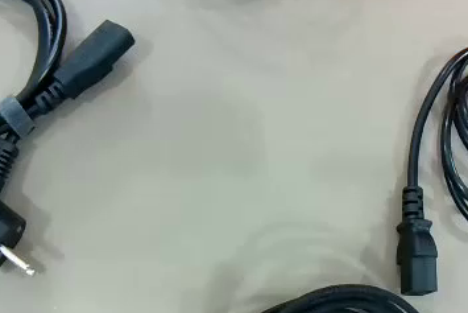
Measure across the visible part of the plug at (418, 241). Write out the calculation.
True size ≈ 2.0 cm
Edge pixels: (398, 241), (433, 241)
Apparent size = 433 - 398 = 35 px
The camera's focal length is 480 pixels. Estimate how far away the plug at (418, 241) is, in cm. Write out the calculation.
Distance = focal length * true size / apparent size = 480 * 2.0 / 35 = 27.4 cm
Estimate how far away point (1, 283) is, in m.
0.235
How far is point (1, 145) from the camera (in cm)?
22.7
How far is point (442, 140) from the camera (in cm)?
28.2
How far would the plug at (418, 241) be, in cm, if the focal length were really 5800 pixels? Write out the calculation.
Distance = focal length * true size / apparent size = 5800 * 2.0 / 35 = 331.4 cm
